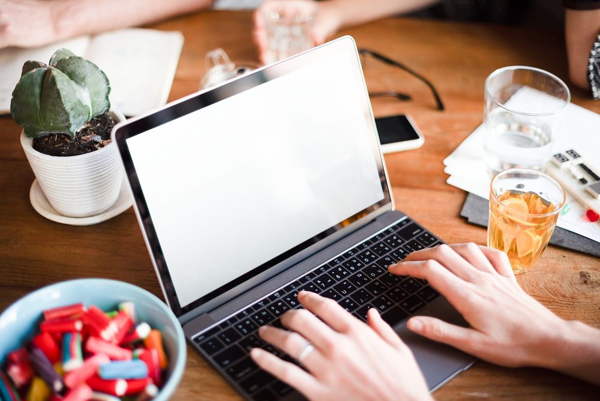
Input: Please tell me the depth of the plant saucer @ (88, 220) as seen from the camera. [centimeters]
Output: Looks like 77 cm.
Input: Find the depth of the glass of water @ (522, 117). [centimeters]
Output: 85 cm or so.
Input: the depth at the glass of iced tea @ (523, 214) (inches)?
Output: 28 in, roughly.
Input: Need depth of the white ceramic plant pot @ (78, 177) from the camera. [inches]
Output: Somewhere near 29 in.
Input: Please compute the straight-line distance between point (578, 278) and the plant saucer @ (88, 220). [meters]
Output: I'd say 0.45 m.
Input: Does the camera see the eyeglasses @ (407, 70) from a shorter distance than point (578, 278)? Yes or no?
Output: no
